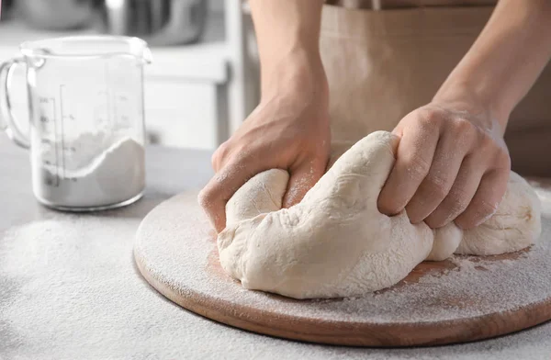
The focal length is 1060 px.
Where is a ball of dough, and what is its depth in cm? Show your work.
Position in the image: (347, 230)
Opposite edges: (218, 239), (537, 217)
Apparent span = √((537 − 218)² + (239 − 217)²) = 320 px
Physical span ≈ 28.0 cm
Distance = focal length × physical span / apparent span = 1060 × 28.0 / 320 = 92.8 cm
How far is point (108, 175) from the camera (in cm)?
113.1
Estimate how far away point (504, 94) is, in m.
1.06
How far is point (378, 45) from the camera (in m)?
1.32
